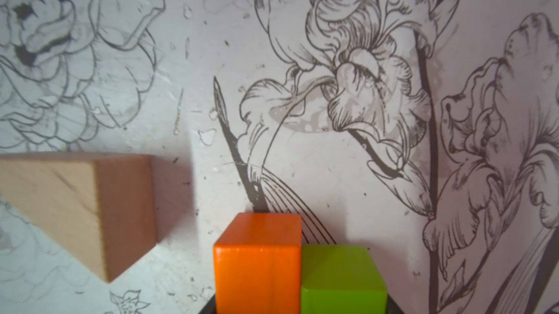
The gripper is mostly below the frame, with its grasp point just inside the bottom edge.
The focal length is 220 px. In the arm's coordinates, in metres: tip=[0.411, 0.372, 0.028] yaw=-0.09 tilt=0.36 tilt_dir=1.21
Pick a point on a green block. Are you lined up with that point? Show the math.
Green block: at (344, 296)
Spot straight below the gripper: (300, 300)
Offset right in the image ≈ 0.014 m
Offset up in the image ≈ 0.013 m
Image right, in the arm's axes = (cos(yaw), sin(yaw)) = (cos(-0.09), sin(-0.09)) = (0.996, -0.090)
Image up, in the arm's axes = (-sin(yaw), cos(yaw)) = (0.090, 0.996)
Move = offset right * image right + offset up * image up = 0.014 * (0.996, -0.090) + 0.013 * (0.090, 0.996) = (0.015, 0.012) m
Target = tip + move = (0.411, 0.372) + (0.015, 0.012) = (0.426, 0.384) m
Distance to move = sqrt(0.015^2 + 0.012^2) = 0.019 m
Lined up (within 0.02 m)? 0.019 < 0.02, so yes
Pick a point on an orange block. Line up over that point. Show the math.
Orange block: at (256, 250)
Spot straight below the gripper: (300, 300)
Offset right in the image ≈ -0.017 m
Offset up in the image ≈ 0.030 m
Image right, in the arm's axes = (cos(yaw), sin(yaw)) = (cos(-0.09), sin(-0.09)) = (0.996, -0.090)
Image up, in the arm's axes = (-sin(yaw), cos(yaw)) = (0.090, 0.996)
Move = offset right * image right + offset up * image up = -0.017 * (0.996, -0.090) + 0.030 * (0.090, 0.996) = (-0.014, 0.031) m
Target = tip + move = (0.411, 0.372) + (-0.014, 0.031) = (0.397, 0.403) m
Distance to move = sqrt((-0.014)^2 + 0.031^2) = 0.034 m
Lined up before moving (within 0.02 m)? 0.034 >= 0.02, so no
